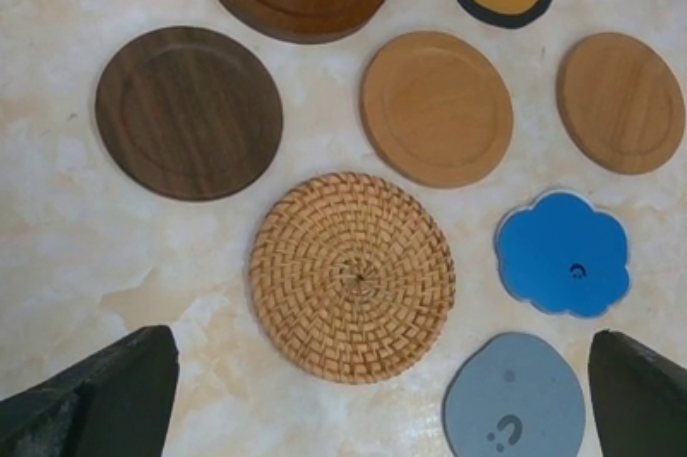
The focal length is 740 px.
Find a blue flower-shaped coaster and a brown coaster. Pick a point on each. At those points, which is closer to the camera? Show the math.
Blue flower-shaped coaster: pixel (559, 238), depth ≈ 42.2 cm
Brown coaster: pixel (352, 273), depth ≈ 37.5 cm
Depths: 37.5 < 42.2
Closer: brown coaster
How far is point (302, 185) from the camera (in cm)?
37.6
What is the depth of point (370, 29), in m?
0.41
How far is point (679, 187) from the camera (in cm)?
46.0
